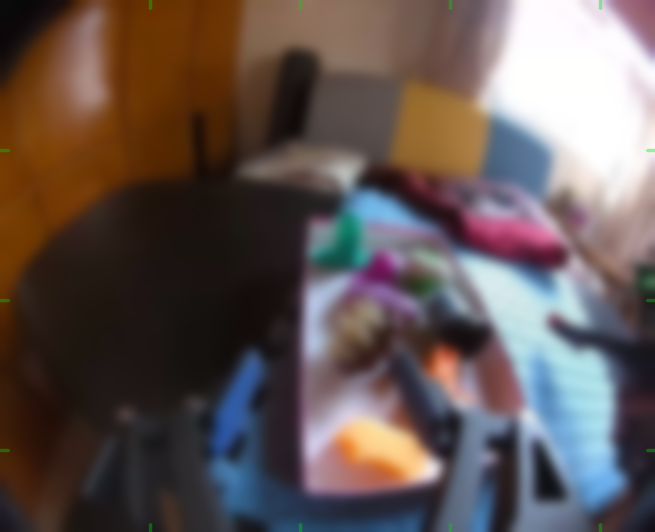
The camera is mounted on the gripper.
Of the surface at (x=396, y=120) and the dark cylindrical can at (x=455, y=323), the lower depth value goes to the dark cylindrical can at (x=455, y=323).
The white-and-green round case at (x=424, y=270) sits 9.5 inches from the camera.
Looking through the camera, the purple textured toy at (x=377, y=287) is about 9.4 inches away.
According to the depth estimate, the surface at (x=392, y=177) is 25.6 inches from the camera.
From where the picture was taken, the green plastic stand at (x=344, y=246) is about 11.0 inches away.
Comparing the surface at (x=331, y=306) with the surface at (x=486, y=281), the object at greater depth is the surface at (x=486, y=281).
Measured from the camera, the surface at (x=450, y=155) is 32.3 inches away.
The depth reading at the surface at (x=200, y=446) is 2.2 inches.
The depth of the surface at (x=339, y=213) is 17.1 inches.
